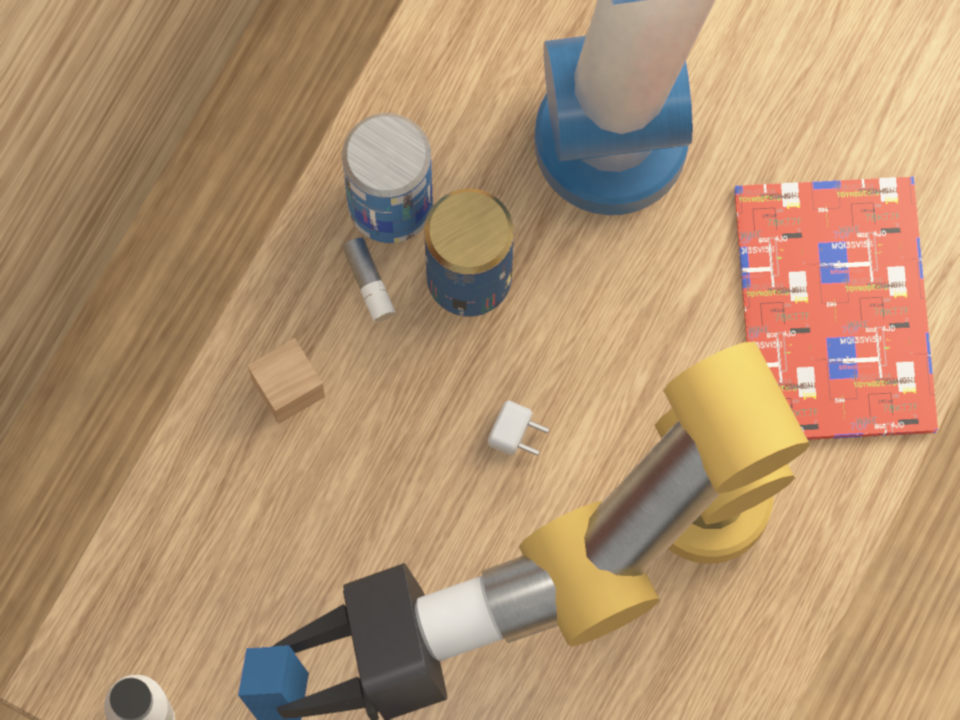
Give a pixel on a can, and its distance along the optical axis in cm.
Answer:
(469, 252), 230.9 cm

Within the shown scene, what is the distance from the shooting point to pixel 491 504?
2.384m

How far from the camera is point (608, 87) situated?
2.161 meters

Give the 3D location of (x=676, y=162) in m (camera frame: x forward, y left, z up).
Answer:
(2.419, -0.151, 0.152)

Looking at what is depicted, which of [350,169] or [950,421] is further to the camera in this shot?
[950,421]

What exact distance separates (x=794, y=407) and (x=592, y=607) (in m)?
0.310

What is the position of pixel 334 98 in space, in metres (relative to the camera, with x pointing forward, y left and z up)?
(3.238, 0.150, 0.269)

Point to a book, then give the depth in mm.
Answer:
[839, 303], 2416 mm

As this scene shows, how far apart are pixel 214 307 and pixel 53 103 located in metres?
0.470

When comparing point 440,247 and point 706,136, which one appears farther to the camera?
point 706,136

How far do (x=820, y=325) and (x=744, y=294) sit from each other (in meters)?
0.063

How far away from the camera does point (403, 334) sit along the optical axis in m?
2.419

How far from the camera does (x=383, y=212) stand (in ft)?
7.741

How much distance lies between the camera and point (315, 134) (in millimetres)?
3228

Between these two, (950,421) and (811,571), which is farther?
(950,421)

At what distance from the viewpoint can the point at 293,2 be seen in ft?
10.715

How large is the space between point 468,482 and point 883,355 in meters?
0.332

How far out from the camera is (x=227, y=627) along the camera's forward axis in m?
2.358

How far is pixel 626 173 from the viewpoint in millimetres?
2417
